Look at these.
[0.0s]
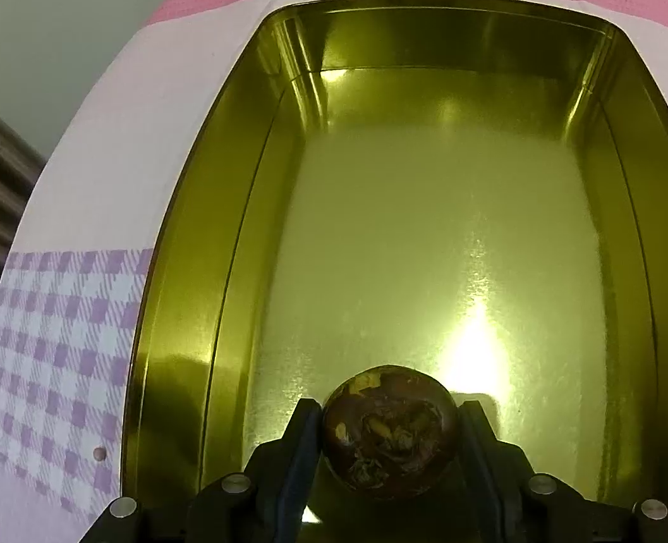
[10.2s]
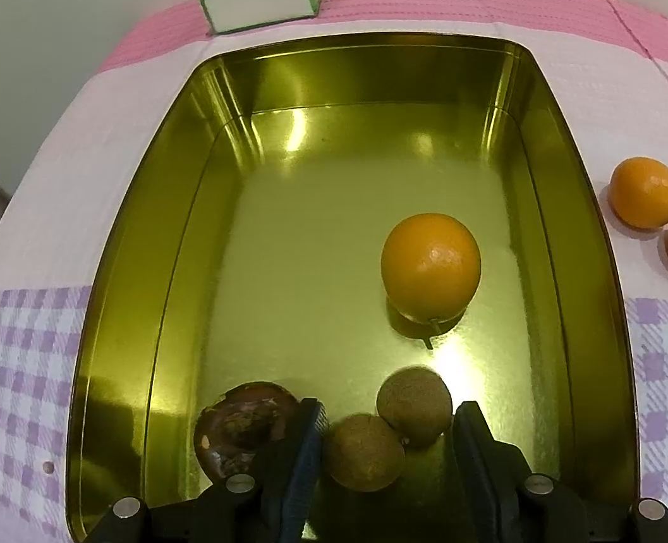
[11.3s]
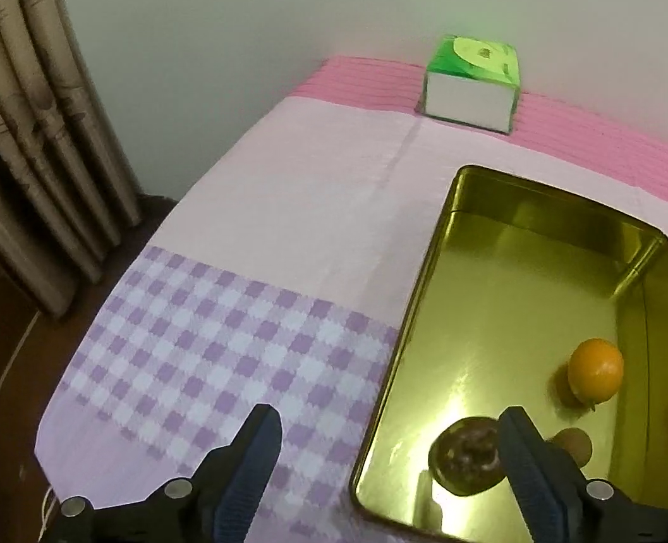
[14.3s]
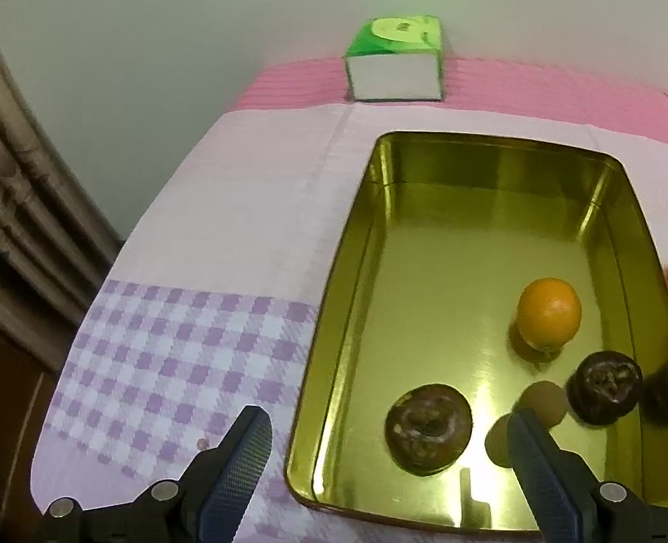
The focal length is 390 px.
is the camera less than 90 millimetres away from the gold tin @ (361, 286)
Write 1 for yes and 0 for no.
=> 0
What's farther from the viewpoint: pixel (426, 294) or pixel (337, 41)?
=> pixel (337, 41)
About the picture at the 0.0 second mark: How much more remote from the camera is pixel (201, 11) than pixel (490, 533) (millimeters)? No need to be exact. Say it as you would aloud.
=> two hundred twenty millimetres
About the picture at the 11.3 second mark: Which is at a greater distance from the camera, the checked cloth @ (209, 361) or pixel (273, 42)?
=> pixel (273, 42)
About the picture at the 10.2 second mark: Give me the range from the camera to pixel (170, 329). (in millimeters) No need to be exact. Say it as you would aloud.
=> one hundred sixty-two millimetres
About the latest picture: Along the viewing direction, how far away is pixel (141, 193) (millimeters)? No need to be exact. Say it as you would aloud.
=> eight hundred twenty-nine millimetres
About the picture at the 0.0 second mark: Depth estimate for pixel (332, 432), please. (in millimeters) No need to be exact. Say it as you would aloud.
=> one hundred four millimetres
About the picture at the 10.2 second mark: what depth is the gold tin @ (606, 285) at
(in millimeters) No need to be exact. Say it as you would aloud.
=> ninety-seven millimetres
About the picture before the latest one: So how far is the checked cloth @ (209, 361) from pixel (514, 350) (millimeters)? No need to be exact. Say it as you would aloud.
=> one hundred ninety millimetres
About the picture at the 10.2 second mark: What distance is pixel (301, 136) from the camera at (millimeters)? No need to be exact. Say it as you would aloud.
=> two hundred three millimetres
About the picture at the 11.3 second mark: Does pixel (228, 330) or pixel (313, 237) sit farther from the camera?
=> pixel (313, 237)
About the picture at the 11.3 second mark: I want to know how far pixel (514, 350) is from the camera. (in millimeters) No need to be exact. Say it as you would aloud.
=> two hundred eighteen millimetres
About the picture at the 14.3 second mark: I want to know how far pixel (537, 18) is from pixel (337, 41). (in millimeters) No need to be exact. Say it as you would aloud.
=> two hundred fifty-six millimetres
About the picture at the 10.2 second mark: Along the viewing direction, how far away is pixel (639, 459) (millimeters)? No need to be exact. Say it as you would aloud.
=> sixty-nine millimetres
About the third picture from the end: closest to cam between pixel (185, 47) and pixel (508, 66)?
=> pixel (508, 66)
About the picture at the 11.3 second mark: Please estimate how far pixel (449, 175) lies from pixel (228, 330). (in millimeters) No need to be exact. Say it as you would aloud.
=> two hundred nineteen millimetres
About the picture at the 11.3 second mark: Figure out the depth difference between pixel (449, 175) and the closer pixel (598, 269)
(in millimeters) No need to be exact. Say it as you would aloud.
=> seventy-two millimetres
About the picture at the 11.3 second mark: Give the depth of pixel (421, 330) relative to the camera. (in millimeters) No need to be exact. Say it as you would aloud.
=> two hundred thirty-one millimetres
